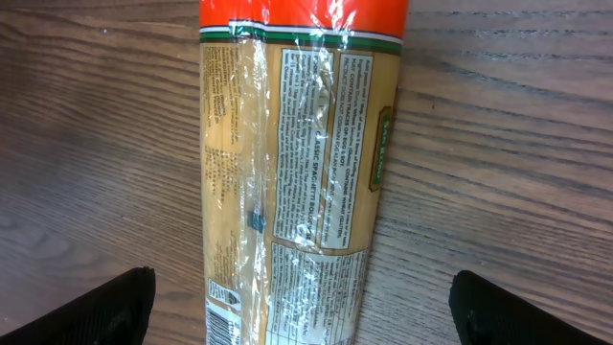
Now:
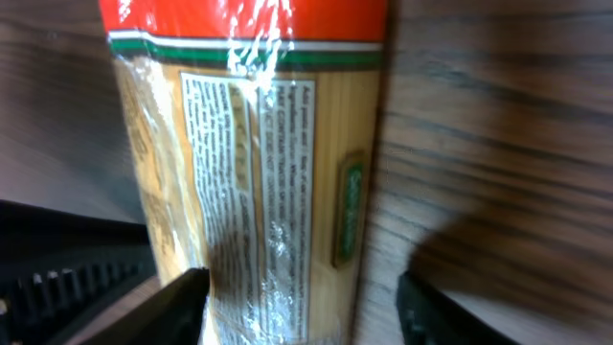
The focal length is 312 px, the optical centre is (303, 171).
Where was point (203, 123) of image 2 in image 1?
[295, 82]
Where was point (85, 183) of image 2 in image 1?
[109, 166]
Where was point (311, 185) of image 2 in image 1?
[364, 125]
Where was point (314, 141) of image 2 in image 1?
[369, 95]
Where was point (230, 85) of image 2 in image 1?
[321, 56]
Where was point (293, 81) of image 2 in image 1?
[361, 56]
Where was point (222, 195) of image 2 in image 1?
[301, 134]
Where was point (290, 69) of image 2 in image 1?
[359, 48]
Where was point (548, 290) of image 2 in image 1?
[501, 201]
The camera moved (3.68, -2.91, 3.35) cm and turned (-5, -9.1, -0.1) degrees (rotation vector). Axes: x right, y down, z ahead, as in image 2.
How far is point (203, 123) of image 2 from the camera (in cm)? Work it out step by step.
Match in image 1: (295, 82)
Lens distortion: small
Corrected for the turn = (295, 82) rotated by (5, 9.1, 0.1) degrees = (346, 51)
Disparity in x = 346 - 203 = 143 px
Pixels from centre = 346 - 303 = 43 px
Depth = (focal length · move right - pixels from centre · move ahead) / disparity = (312 · 3.68 - 43 · 3.35) / 143 = (1148.16 - 144.05) / 143 = 1004.11 / 143 = 7.0 cm
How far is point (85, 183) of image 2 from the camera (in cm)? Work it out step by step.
Match in image 1: (109, 166)
Lens distortion: small
Corrected for the turn = (109, 166) rotated by (5, 9.1, 0.1) degrees = (171, 140)
Disparity in x = 171 - 85 = 86 px
Pixels from centre = 171 - 303 = -132 px
Depth = (focal length · move right - pixels from centre · move ahead) / disparity = (312 · 3.68 - (-132) · 3.35) / 86 = (1148.16 - (-442.2)) / 86 = 1590.36 / 86 = 18.5 cm
